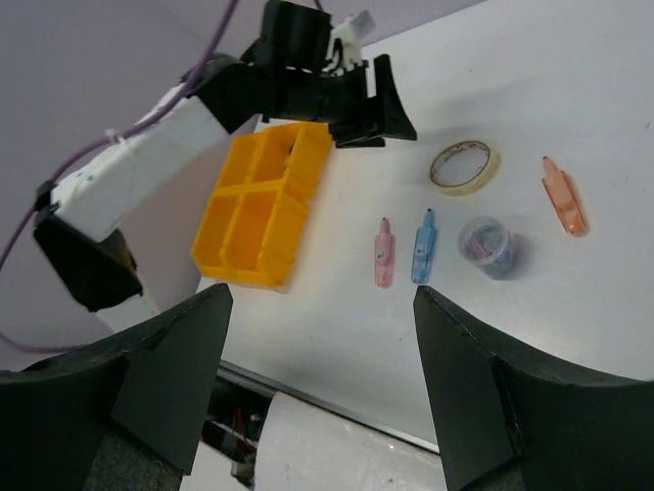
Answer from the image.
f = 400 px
> How far should the end effector advance along its axis to be level with the jar? A rough figure will do.
9 in.
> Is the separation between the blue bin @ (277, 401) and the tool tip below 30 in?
No blue bin in view.
